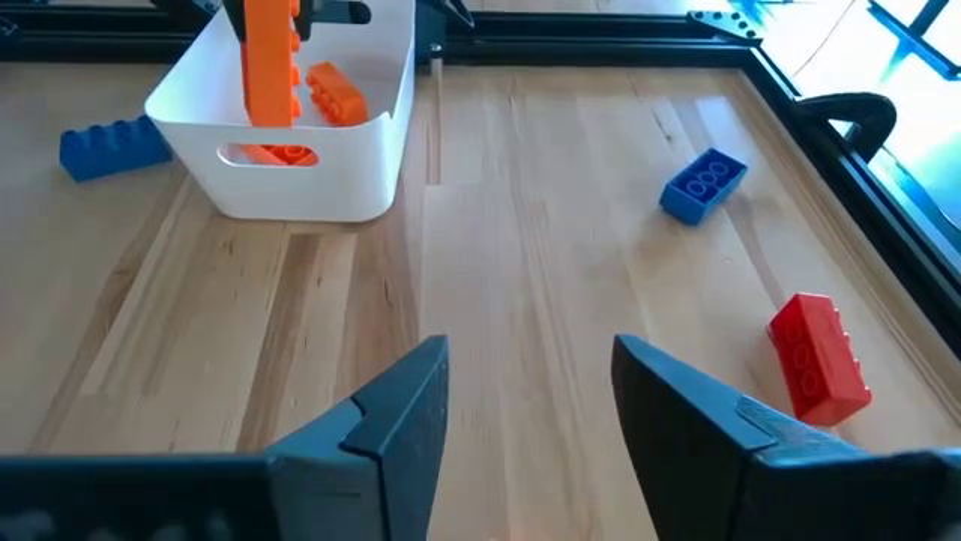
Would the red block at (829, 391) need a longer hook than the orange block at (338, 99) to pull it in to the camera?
no
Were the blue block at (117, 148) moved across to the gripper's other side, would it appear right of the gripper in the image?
yes
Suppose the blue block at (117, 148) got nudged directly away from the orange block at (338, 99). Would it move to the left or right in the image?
left
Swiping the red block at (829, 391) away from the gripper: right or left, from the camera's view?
right
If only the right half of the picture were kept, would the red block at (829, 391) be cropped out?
no
